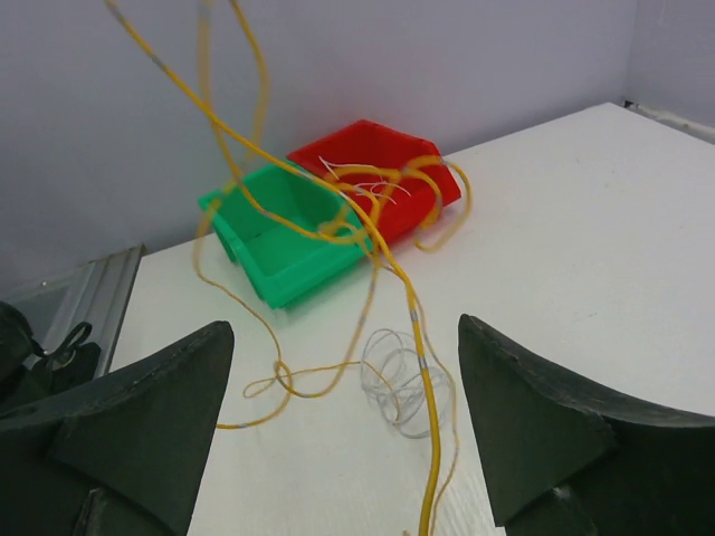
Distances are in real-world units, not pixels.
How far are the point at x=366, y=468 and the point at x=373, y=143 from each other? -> Around 0.404 meters.
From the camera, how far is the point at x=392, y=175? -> Around 0.552 meters.
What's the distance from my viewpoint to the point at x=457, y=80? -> Around 0.587 meters.
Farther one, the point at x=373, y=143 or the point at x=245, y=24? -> The point at x=373, y=143.
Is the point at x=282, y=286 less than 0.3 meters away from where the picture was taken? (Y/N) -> N.
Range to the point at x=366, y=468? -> Around 0.300 meters.
